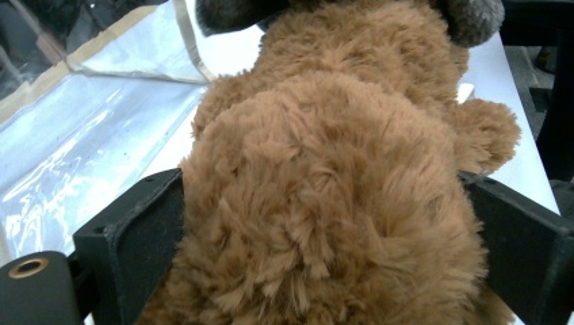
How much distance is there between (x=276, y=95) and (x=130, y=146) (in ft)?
0.780

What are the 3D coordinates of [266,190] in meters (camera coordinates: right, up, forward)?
(-0.004, -0.006, 0.067)

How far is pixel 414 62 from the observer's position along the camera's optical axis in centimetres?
10.5

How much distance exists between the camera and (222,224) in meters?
0.069

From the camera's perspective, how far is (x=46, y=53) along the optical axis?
33.7 cm

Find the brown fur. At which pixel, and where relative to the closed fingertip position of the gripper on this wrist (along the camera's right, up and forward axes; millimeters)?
(325, 188), offset (-2, 1, -49)

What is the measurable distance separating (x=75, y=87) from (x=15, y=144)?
0.093 meters

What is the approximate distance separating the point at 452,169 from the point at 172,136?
9.88 inches

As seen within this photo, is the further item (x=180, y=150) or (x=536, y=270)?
(x=180, y=150)

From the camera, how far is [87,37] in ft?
1.172

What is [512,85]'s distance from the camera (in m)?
0.278

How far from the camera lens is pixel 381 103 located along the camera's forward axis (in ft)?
0.244

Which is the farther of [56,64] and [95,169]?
[56,64]

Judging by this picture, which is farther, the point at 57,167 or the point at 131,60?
the point at 131,60

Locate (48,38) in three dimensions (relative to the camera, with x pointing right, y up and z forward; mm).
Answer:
(-271, 141, 331)

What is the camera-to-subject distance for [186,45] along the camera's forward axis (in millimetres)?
279

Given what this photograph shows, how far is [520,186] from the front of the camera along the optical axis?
206 millimetres

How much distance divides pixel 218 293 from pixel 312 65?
76 mm
